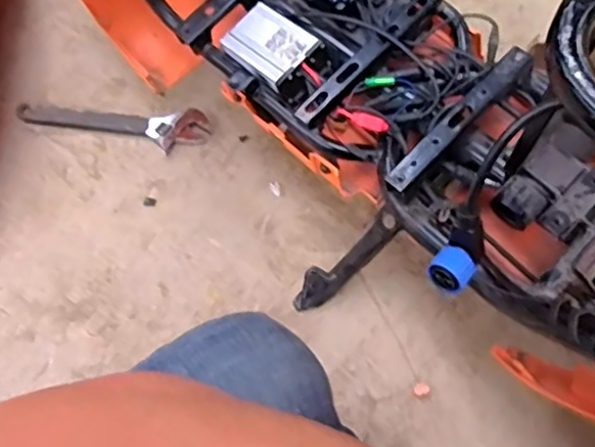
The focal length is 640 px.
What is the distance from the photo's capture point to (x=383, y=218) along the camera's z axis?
2.282ft

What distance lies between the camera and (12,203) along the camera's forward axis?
0.90 m

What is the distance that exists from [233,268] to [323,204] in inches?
5.88

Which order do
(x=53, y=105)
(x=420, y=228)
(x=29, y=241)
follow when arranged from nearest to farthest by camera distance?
1. (x=420, y=228)
2. (x=29, y=241)
3. (x=53, y=105)

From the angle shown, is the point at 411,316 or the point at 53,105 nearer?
the point at 411,316

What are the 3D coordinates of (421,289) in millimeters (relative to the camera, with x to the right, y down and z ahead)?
(155, 82, 811)

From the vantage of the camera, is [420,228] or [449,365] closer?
[420,228]

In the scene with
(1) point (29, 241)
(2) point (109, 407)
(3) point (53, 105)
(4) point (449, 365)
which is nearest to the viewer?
(2) point (109, 407)

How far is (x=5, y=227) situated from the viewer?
0.88 meters

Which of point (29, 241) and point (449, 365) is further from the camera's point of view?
point (29, 241)

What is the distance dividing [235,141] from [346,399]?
1.265ft

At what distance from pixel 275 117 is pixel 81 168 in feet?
1.14

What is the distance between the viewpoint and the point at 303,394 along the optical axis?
31.6 cm

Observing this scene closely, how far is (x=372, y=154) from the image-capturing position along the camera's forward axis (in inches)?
25.31

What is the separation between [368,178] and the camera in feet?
2.28

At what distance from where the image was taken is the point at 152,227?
865 millimetres

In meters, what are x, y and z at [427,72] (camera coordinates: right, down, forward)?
(0.132, -0.155, 0.648)

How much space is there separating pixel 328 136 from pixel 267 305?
245 millimetres

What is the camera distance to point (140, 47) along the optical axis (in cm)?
83.3

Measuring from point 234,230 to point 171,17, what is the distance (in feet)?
0.93

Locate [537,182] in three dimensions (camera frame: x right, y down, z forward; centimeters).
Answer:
(20.5, -3.6, 55.0)

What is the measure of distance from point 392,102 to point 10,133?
1.974ft

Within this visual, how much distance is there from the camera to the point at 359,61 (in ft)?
2.13
